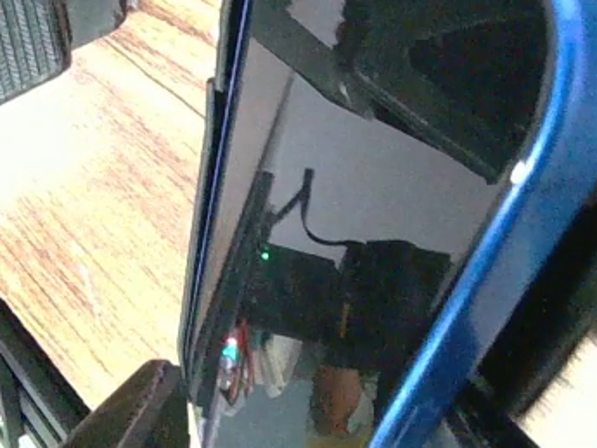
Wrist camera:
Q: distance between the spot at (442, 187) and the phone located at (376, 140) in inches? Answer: About 0.5 inches.
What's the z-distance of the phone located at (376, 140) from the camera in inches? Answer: About 2.9 inches.
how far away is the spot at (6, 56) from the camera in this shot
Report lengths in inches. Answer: About 4.6 inches.
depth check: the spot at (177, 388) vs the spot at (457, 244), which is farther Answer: The spot at (177, 388).
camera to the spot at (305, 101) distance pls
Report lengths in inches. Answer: About 3.6 inches.
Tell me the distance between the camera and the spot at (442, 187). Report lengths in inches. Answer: About 2.5 inches.
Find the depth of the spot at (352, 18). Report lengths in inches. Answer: About 3.0 inches.
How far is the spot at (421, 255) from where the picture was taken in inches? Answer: About 2.6 inches.
